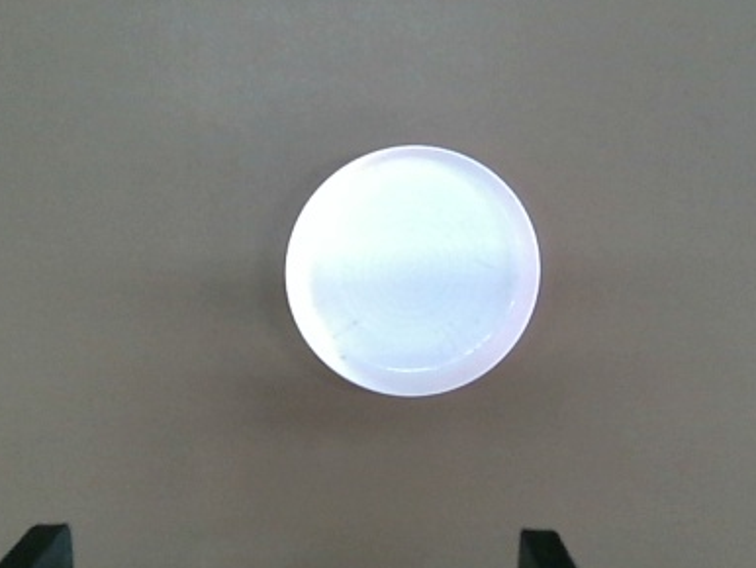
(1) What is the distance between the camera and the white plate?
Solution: 22.2 inches.
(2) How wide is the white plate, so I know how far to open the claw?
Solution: 7.3 inches.
